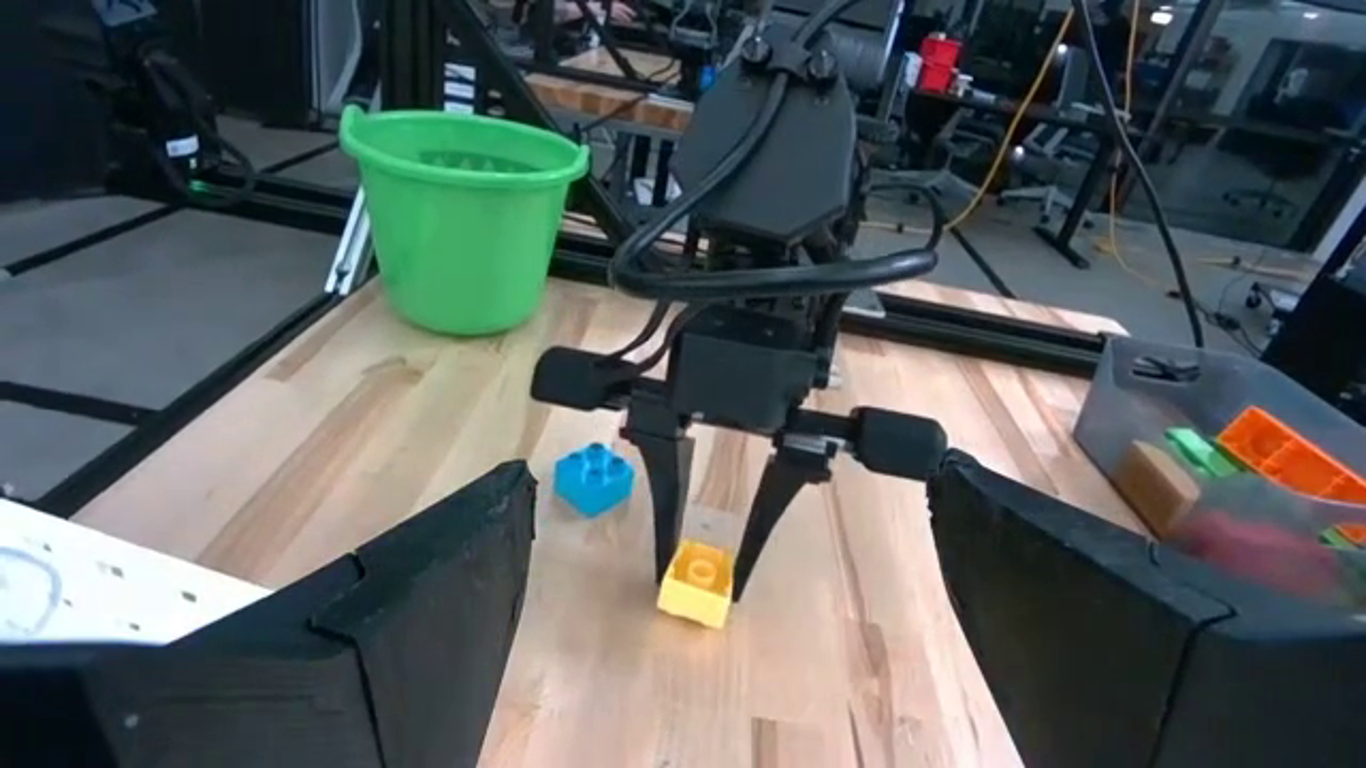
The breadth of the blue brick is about 4.3 cm.
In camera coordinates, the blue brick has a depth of 37.1 cm.
